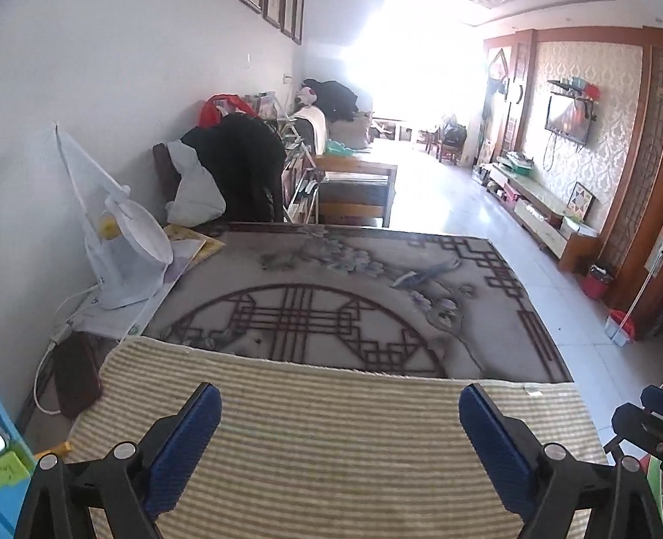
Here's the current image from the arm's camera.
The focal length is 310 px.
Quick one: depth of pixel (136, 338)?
408 mm.
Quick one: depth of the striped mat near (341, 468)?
280 mm.
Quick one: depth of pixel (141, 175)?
669 mm.
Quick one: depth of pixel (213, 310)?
481 mm.
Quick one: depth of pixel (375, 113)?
5000 mm.
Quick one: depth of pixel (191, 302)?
496 mm.
